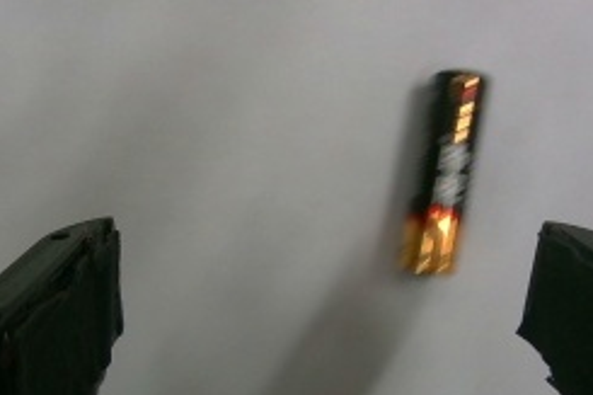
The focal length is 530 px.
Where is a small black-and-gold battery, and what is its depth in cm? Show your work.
Position in the image: (444, 170)
Edge pixels: (424, 274), (461, 71)
Apparent span = √((461 − 424)² + (274 − 71)²) = 206 px
Actual span ≈ 5.0 cm
Depth = focal length × actual span / apparent span = 530 × 5.0 / 206 = 12.9 cm
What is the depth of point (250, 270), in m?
0.14
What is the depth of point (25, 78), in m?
0.13
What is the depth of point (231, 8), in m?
0.14
